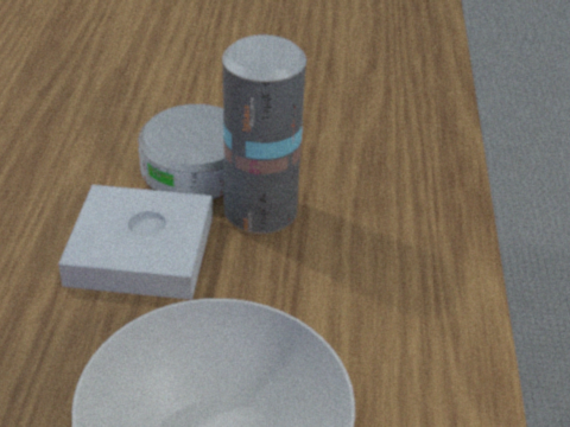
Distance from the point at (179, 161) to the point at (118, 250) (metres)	0.09
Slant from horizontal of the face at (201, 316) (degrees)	80
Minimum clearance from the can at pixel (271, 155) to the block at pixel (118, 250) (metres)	0.01
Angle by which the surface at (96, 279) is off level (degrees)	90
